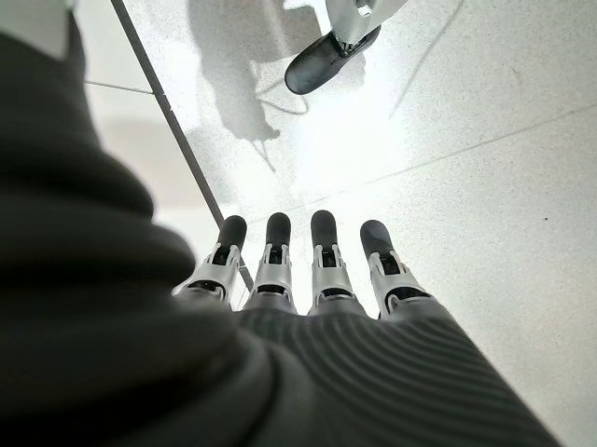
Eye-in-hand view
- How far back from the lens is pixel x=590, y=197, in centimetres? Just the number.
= 48.0
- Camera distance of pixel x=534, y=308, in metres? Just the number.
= 0.563
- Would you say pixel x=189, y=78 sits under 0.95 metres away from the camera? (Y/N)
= Y.
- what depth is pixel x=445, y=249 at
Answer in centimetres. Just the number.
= 55.0
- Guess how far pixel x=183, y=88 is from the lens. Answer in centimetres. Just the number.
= 51.3
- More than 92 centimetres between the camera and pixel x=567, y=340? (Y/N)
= N.
